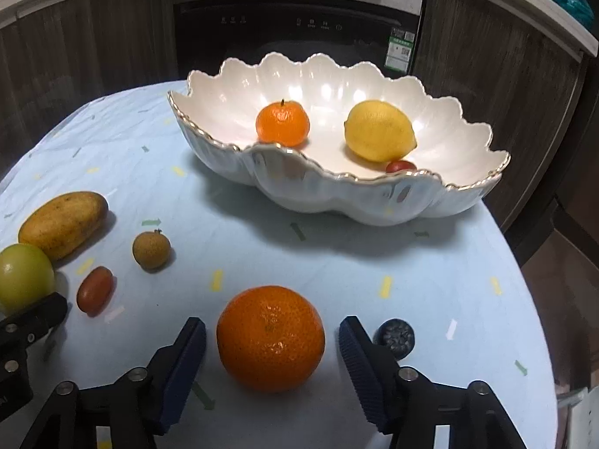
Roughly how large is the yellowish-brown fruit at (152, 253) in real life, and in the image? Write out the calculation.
Real span ≈ 2.2 cm
Edge pixels: (148, 231), (155, 269)
Span in pixels = sqrt((155 - 148)^2 + (269 - 231)^2) = 39 px
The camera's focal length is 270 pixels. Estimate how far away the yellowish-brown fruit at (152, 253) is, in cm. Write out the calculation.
Depth = focal length * real span / span in pixels = 270 * 2.2 / 39 = 15.2 cm
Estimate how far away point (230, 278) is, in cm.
14.8
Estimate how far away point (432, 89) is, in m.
0.35
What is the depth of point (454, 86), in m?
0.32
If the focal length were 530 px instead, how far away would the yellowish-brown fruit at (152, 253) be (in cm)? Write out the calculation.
Depth = focal length * real span / span in pixels = 530 * 2.2 / 39 = 29.9 cm
